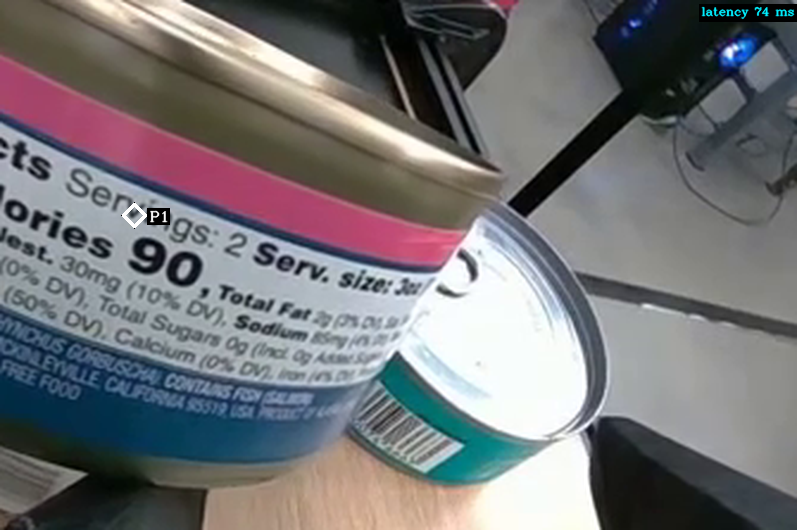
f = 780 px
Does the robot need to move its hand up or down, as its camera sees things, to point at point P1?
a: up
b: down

a

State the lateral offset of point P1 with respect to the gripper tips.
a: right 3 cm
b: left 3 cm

b

